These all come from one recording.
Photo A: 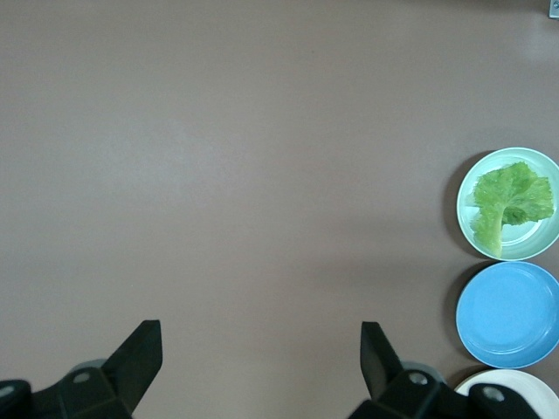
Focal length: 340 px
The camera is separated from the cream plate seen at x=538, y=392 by 612 mm.
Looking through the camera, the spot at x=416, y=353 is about 628 mm away.
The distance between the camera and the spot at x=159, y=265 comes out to 618 mm.
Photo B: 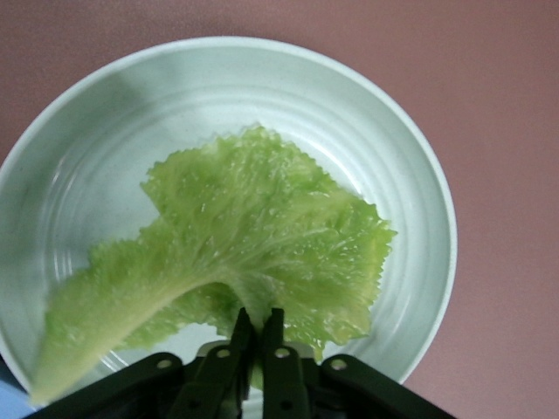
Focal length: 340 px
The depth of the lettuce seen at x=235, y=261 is 147 mm.
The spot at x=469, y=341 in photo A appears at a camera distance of 609 mm.
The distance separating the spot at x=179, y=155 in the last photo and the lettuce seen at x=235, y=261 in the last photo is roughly 52 mm.
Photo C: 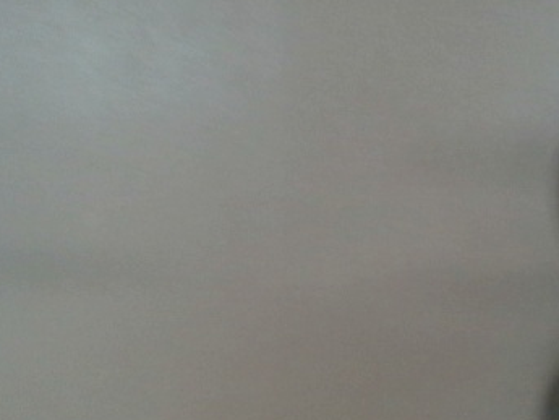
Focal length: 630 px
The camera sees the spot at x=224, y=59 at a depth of 470 mm.
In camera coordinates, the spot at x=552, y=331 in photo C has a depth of 473 mm.
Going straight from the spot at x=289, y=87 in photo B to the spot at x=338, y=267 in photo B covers 81 mm.
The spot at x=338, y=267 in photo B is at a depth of 156 mm.
